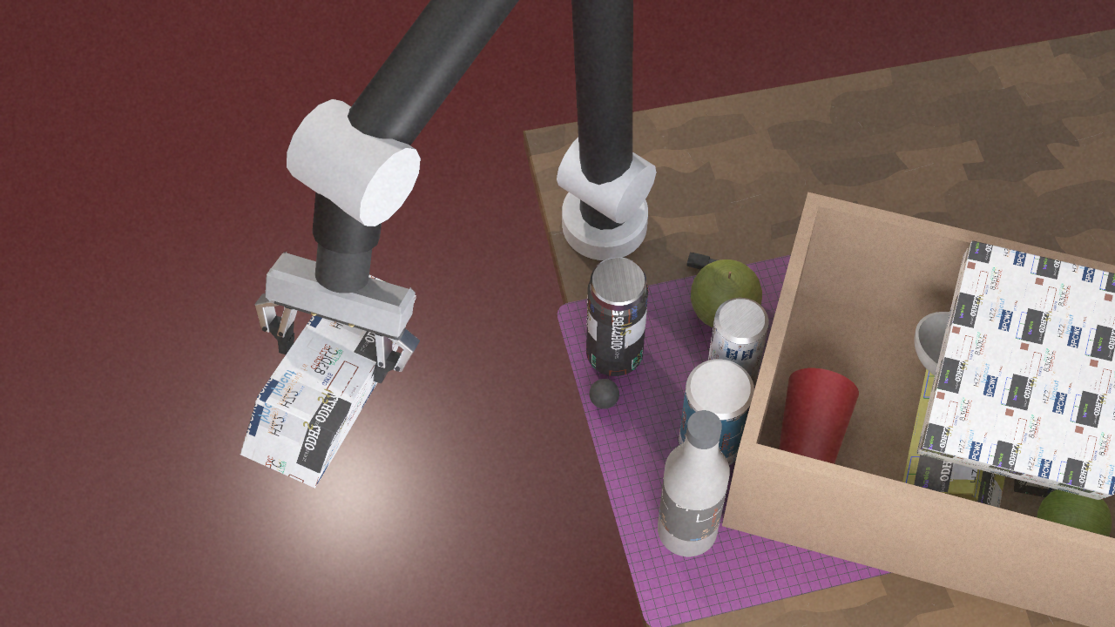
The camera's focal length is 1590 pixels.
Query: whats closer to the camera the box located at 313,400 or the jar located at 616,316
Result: box
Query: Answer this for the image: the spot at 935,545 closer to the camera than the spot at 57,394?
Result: Yes
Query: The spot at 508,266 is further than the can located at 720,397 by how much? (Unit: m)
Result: 1.05
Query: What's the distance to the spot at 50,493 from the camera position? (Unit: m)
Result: 2.38
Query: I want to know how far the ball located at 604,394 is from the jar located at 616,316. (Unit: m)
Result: 0.11
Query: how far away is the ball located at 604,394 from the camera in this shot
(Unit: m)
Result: 1.63
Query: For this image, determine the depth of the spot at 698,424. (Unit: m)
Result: 1.39
